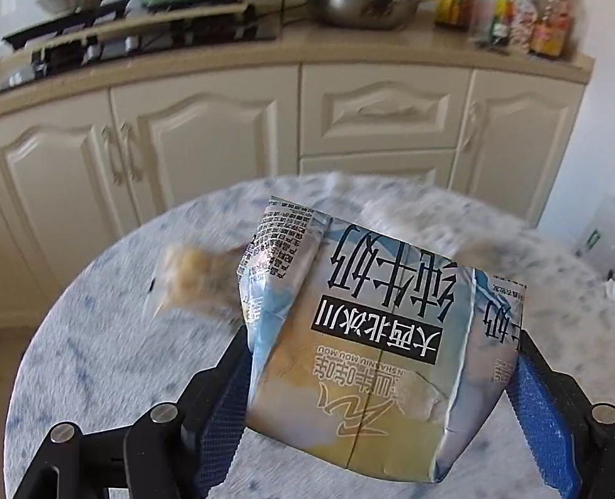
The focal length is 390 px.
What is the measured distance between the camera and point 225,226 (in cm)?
40.8

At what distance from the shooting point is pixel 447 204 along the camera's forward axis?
1.419 feet

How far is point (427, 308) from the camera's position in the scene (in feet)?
0.318

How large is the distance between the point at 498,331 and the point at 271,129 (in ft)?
2.592

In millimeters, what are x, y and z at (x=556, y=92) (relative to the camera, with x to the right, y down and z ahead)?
(657, -431, 849)

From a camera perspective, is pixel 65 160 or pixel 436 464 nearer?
pixel 436 464

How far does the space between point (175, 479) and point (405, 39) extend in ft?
3.142

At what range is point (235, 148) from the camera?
0.836 m

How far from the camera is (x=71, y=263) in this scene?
3.107 feet

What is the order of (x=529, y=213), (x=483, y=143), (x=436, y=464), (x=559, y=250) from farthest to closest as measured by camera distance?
(x=529, y=213) > (x=483, y=143) > (x=559, y=250) > (x=436, y=464)

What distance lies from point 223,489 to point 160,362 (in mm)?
112

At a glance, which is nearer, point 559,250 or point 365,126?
point 559,250

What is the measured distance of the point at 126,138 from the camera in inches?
30.23

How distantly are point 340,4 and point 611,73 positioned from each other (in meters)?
0.747

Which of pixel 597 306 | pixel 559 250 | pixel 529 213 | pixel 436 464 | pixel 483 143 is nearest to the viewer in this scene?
pixel 436 464

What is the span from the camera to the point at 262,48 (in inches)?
27.94

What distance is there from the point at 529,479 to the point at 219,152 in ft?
2.651

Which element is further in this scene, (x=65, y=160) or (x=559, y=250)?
(x=65, y=160)

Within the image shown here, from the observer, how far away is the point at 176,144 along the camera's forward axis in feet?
2.634

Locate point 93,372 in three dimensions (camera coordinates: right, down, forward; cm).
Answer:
(-17.6, 9.7, 27.3)

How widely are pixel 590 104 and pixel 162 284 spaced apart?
114.8 cm

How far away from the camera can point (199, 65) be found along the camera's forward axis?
0.700 metres

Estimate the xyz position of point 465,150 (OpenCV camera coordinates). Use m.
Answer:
(0.402, -0.258, 0.937)
